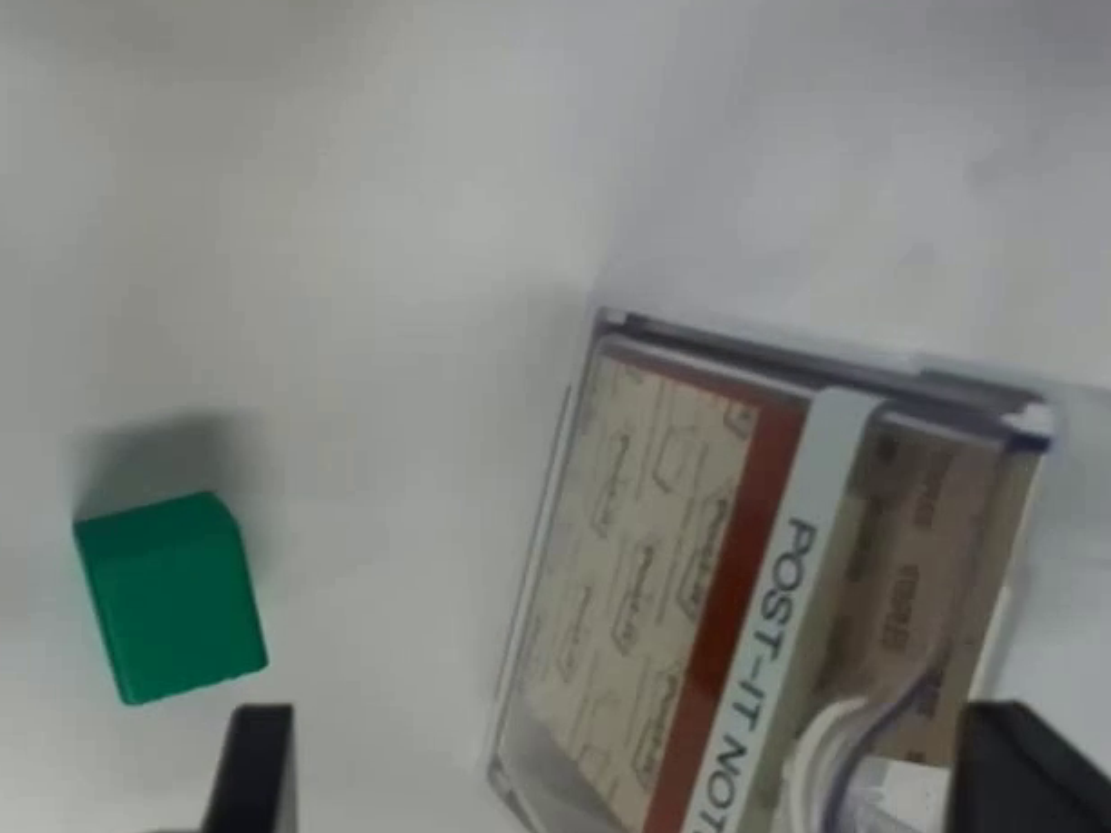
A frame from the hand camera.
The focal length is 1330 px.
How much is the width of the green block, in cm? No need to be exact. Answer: around 3 cm
